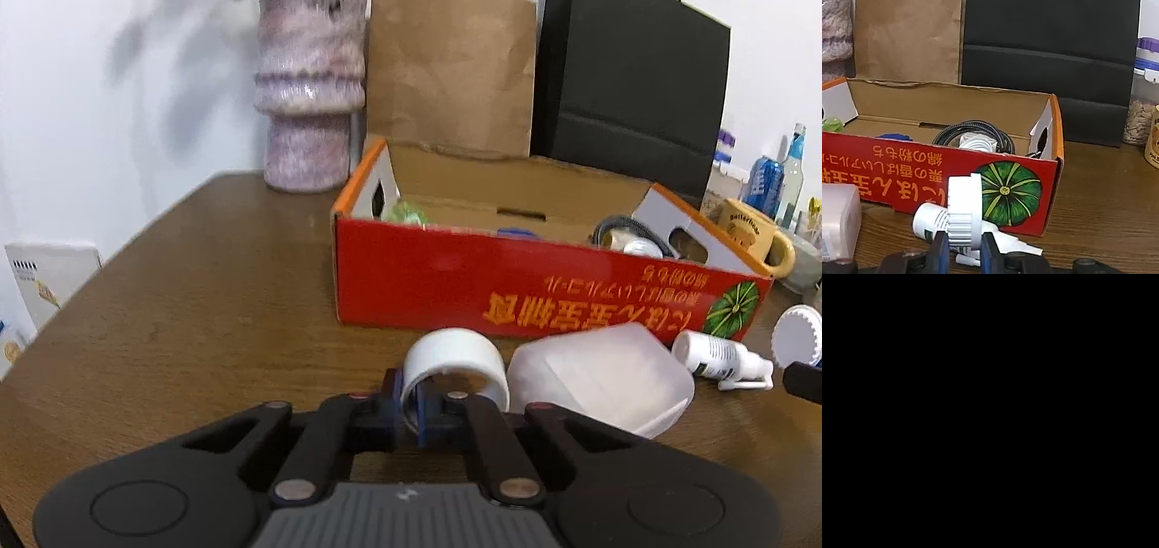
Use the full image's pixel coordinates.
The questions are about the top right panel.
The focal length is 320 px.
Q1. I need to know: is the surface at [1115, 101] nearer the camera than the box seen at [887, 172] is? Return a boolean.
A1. false

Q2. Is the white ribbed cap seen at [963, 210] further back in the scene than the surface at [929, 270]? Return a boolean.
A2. true

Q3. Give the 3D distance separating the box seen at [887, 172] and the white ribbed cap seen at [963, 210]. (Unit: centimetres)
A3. about 14.6cm

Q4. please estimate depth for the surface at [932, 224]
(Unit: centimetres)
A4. about 22.3cm

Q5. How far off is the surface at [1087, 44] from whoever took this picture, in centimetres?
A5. about 43.2cm

